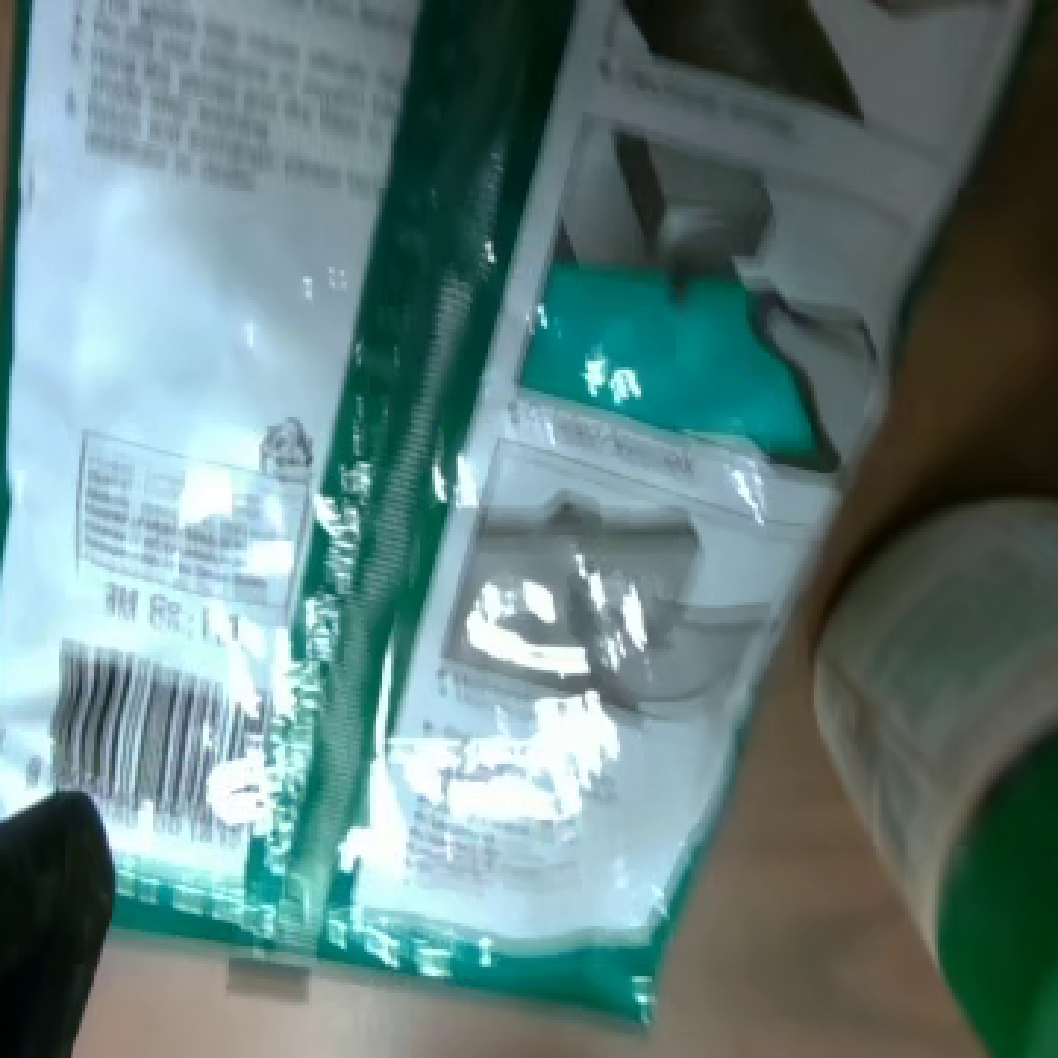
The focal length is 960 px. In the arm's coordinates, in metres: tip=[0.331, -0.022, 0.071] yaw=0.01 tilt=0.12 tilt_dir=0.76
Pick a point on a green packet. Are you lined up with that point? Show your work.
Green packet: pixel (459, 263)
Going straight down, the gripper lands at: (538, 592)
Error right in the image ≈ -0.011 m
Error up in the image ≈ 0.053 m
Image right, in the arm's axes = (cos(yaw), sin(yaw)) = (cos(0.01), sin(0.01)) = (1.000, 0.010)
Image up, in the arm's axes = (-sin(yaw), cos(yaw)) = (-0.010, 1.000)
Move = error right · image right + error up · image up = -0.011 · (1.000, 0.010) + 0.053 · (-0.010, 1.000) = (-0.012, 0.053) m
New position = tip + move = (0.331, -0.022) + (-0.012, 0.053) = (0.319, 0.031) m
Distance to move = √((-0.012)² + 0.053²) = 0.054 m
Lined up (within 0.02 m)? 0.054 ≥ 0.02, so no
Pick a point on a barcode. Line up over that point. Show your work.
Barcode: pixel (154, 724)
Going straight down, the gripper lands at: (538, 592)
Error right in the image ≈ -0.066 m
Error up in the image ≈ -0.024 m
Image right, in the arm's axes = (cos(yaw), sin(yaw)) = (cos(0.01), sin(0.01)) = (1.000, 0.010)
Image up, in the arm's axes = (-sin(yaw), cos(yaw)) = (-0.010, 1.000)
Move = error right · image right + error up · image up = -0.066 · (1.000, 0.010) + (-0.024) · (-0.010, 1.000) = (-0.066, -0.025) m
New position = tip + move = (0.331, -0.022) + (-0.066, -0.025) = (0.265, -0.047) m
Distance to move = √((-0.066)² + (-0.025)²) = 0.071 m
Already lined up (within 0.02 m)? 0.071 ≥ 0.02, so no
